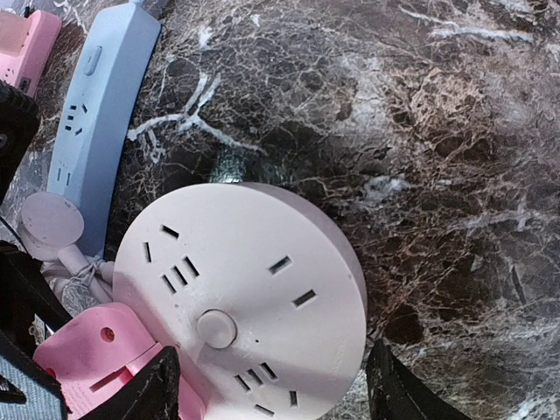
Switching this landscape shot to portrait by rotating it 90 degrees to the right, is the round socket at column 241, row 297 below or above the pale blue power strip at column 97, row 114? Answer: below
If the image is split into two equal columns numbered 0 and 1 from the left, which holds the pale blue power strip at column 97, row 114, column 0 or column 1? Answer: column 0
To have a horizontal scan of the image reach the pink plug at column 93, row 359 only after the round socket at column 241, row 297, should it begin at the left or right edge? Answer: right
With a left-right mirroring error, which side of the gripper would the pink plug at column 93, row 359 show up on in the camera image, right or left? Answer: right
